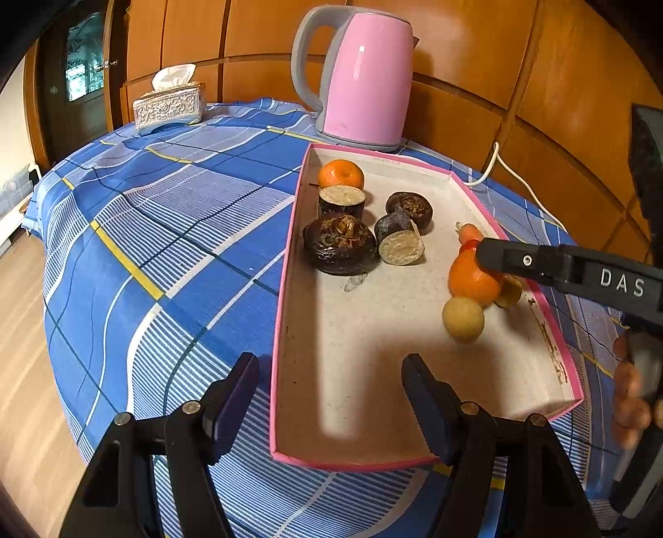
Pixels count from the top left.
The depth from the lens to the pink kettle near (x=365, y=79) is 0.265 m.
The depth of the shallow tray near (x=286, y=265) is 0.124 m.
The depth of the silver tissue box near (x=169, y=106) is 0.373 m.
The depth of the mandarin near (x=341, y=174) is 0.202 m.
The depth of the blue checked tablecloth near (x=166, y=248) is 0.162 m.
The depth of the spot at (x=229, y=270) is 0.156 m.
